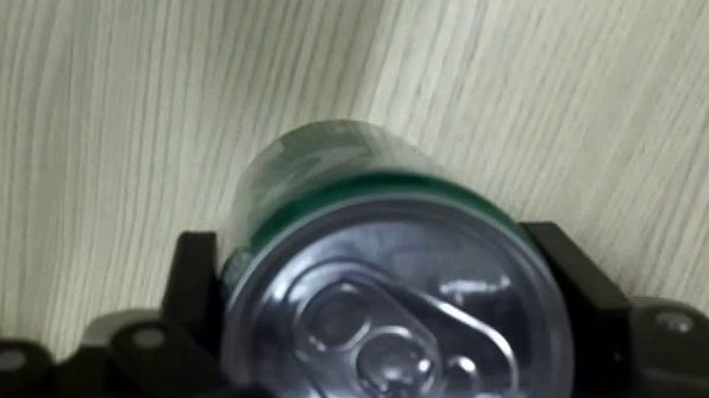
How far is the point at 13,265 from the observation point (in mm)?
319

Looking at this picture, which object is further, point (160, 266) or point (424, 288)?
point (160, 266)

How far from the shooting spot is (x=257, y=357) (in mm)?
138

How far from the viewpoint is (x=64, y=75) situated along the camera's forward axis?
0.293 metres

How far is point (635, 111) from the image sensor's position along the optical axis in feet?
1.032

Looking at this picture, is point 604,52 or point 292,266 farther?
point 604,52

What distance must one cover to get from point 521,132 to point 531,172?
1.6 cm

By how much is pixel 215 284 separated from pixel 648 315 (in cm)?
6.6

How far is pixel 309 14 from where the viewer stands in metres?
0.292

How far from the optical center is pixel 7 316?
327 millimetres

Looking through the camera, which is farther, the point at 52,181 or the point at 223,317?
the point at 52,181

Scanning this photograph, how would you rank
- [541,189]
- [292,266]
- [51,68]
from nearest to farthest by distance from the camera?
[292,266]
[51,68]
[541,189]

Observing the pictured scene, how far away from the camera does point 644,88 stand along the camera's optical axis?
31.1cm

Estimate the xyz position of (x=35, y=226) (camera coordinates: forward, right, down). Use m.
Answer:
(0.313, -0.120, 0.010)

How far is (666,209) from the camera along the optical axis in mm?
329

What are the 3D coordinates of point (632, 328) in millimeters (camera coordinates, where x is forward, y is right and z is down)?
(135, 39, 19)

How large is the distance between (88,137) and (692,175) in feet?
0.691

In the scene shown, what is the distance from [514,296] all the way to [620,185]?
19.4cm

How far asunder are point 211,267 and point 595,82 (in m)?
0.202

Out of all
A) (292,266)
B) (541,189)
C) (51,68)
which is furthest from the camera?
(541,189)

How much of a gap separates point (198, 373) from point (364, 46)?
0.661 feet

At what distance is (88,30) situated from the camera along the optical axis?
0.288 meters

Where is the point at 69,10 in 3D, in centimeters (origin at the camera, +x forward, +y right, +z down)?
(28.5, -9.6, -6.5)
